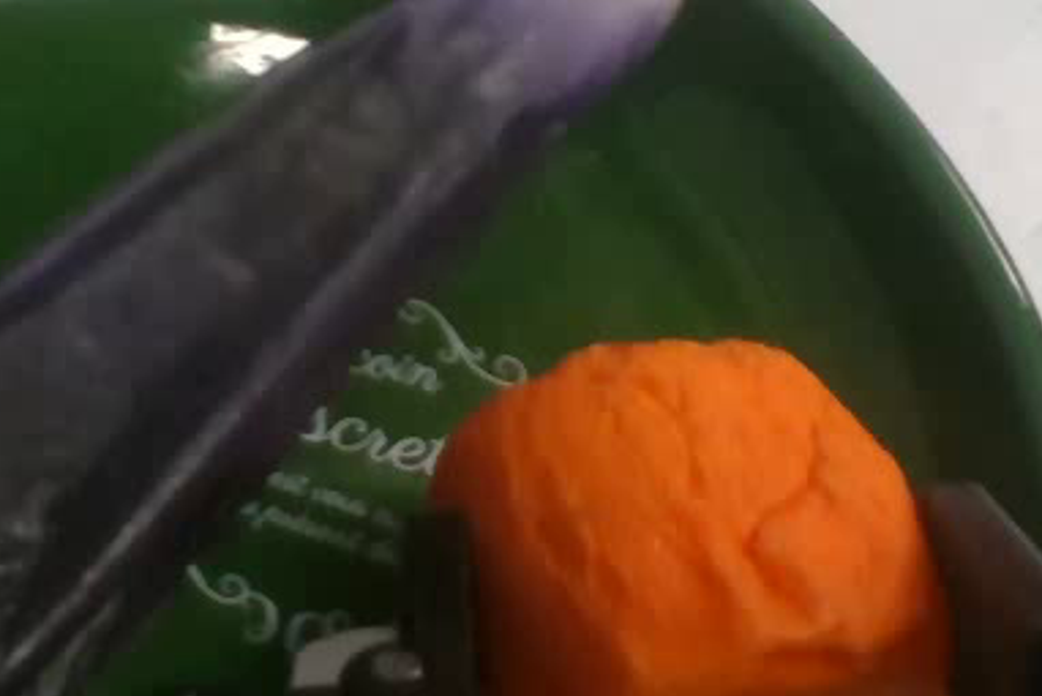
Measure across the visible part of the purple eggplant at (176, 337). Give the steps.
Real size ≈ 3.9 cm
Endpoints: (68, 224), (283, 448)
Apparent size = √((283 - 68)² + (448 - 224)²) = 310 px
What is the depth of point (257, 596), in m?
0.219
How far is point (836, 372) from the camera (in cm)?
26.5
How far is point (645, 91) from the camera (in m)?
0.279
